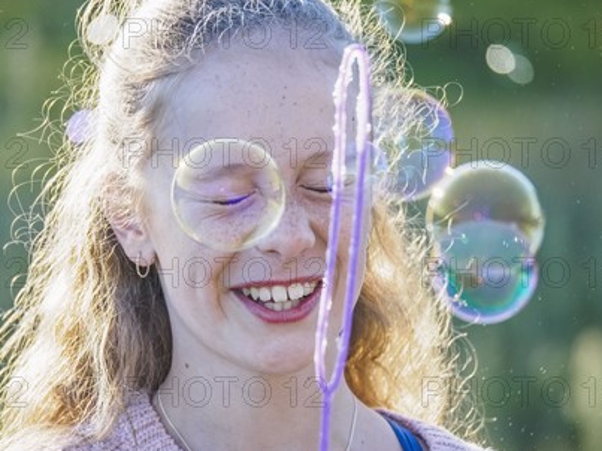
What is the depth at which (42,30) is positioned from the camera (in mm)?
5234

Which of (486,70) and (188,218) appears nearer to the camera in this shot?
(188,218)

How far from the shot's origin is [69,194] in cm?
206

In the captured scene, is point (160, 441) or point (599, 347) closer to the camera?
point (160, 441)

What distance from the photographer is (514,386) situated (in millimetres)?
3469

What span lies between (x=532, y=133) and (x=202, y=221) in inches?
129

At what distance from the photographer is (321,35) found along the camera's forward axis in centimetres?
187

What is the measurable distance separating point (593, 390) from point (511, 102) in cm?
206

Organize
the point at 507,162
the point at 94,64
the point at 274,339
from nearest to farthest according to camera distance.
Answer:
the point at 274,339, the point at 94,64, the point at 507,162

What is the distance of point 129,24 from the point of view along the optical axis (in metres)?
1.97

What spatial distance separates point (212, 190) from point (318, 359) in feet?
1.48

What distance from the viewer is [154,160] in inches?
72.2

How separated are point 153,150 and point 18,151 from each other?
8.78ft

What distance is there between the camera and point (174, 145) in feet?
5.86

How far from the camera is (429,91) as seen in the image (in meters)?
4.77

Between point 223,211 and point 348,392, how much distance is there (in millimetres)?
345

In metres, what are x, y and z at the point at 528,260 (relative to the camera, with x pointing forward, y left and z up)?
(2.57, -0.38, -0.06)

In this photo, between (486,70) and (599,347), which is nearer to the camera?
(599,347)

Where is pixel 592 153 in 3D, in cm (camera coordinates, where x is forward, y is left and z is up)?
(463, -89, 22)

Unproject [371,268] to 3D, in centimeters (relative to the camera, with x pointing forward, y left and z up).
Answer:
(208, -10, -6)

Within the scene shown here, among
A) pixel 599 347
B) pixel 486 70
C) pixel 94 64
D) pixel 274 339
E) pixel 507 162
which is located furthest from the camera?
pixel 486 70

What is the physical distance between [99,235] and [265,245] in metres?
0.38

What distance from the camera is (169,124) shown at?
1.80 metres
